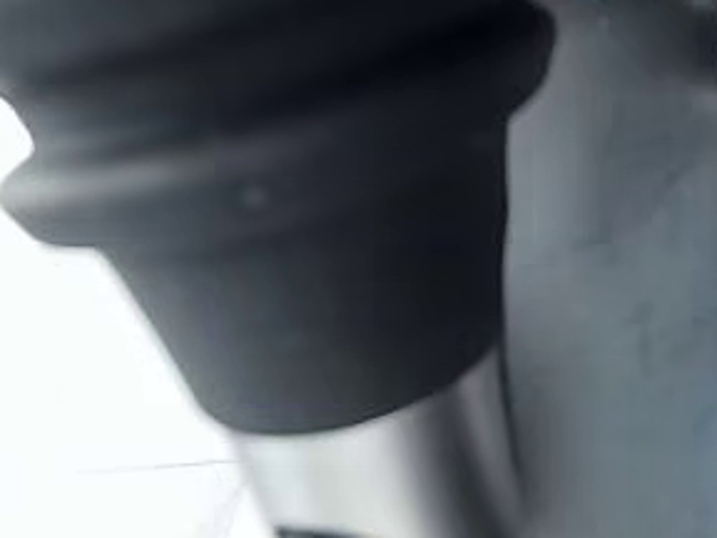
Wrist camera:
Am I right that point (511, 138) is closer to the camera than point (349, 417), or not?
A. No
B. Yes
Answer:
A
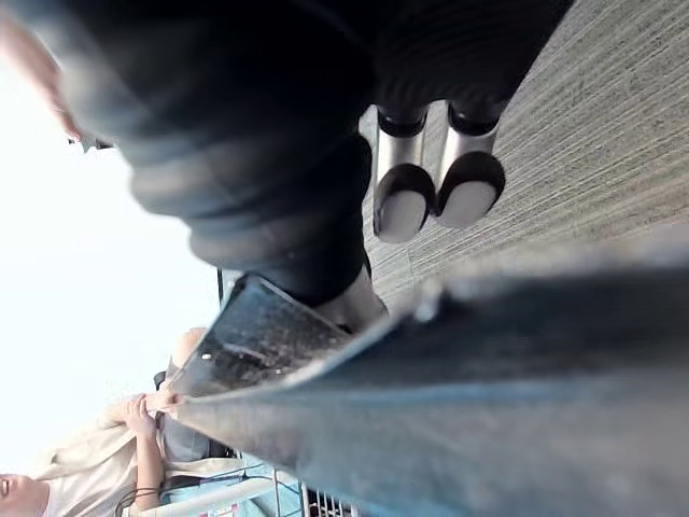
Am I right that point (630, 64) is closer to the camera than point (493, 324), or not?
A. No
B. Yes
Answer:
A
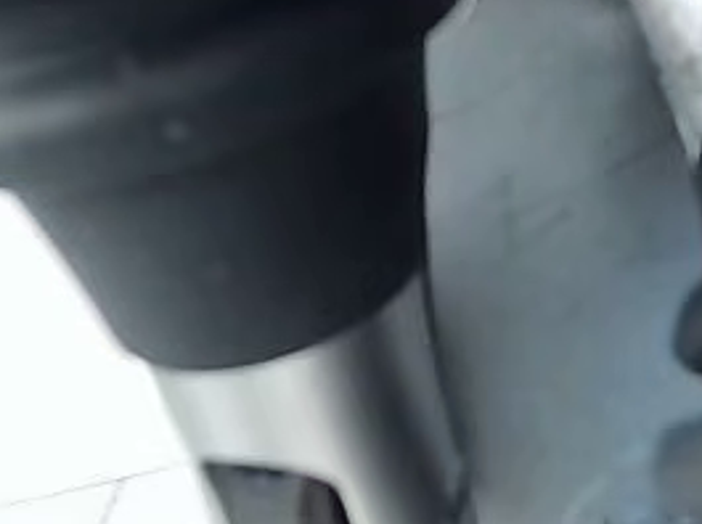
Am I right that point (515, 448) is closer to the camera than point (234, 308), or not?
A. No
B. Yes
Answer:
A
